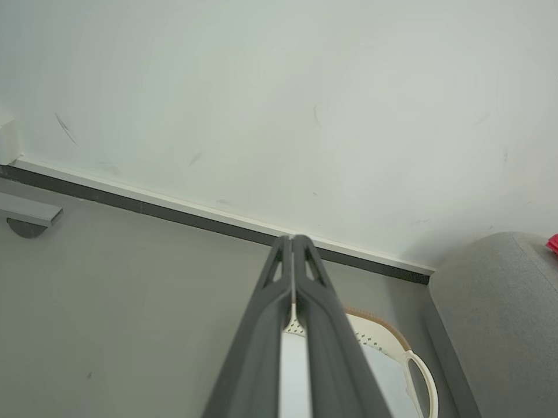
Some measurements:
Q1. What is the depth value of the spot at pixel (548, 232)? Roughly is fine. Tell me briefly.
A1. It's roughly 73 cm from the lens.

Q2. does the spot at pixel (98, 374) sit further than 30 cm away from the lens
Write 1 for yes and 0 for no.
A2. 1

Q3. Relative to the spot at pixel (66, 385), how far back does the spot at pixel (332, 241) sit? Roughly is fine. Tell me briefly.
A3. The spot at pixel (332, 241) is farther by 36 cm.

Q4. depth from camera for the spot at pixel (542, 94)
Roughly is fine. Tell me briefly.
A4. Depth: 52 cm.

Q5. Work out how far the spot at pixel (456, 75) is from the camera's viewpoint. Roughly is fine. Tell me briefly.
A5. It's roughly 51 cm from the lens.

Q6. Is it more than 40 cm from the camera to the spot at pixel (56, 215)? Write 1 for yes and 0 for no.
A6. 1

